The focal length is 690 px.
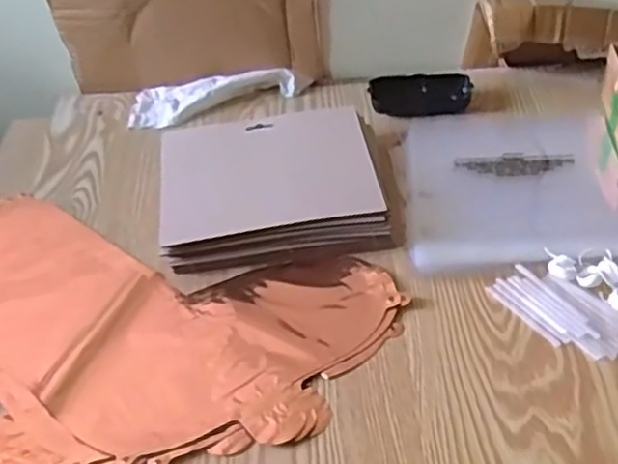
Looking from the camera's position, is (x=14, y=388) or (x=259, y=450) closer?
(x=259, y=450)

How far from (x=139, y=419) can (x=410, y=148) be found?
38.5cm

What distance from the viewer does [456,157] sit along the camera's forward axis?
698mm

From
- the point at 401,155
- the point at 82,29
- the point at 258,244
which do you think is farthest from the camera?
the point at 82,29

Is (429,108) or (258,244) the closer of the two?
(258,244)

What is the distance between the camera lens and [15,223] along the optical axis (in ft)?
2.33

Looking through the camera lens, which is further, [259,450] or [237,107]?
[237,107]

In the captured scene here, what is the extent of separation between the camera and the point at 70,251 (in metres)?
0.67

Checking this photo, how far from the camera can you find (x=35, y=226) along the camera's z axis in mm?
702

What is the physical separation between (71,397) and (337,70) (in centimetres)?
49.6

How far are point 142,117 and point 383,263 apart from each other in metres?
0.37

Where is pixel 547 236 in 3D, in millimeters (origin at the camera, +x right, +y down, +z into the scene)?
(210, 4, 598)

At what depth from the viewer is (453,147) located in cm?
71.1

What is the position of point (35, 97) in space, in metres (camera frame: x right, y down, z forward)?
(-0.416, -0.202, 1.143)

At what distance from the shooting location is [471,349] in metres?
0.52

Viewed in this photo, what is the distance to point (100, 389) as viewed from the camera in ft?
1.76

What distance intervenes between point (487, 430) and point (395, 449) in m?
0.07

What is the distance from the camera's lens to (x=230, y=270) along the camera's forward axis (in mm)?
620

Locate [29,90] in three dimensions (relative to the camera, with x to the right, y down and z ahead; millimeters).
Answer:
(-422, -211, 1137)

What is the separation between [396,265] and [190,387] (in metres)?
0.20

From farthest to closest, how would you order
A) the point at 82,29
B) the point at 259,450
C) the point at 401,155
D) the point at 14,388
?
the point at 82,29
the point at 401,155
the point at 14,388
the point at 259,450

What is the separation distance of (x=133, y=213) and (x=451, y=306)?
1.083 feet

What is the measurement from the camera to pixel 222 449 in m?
0.48
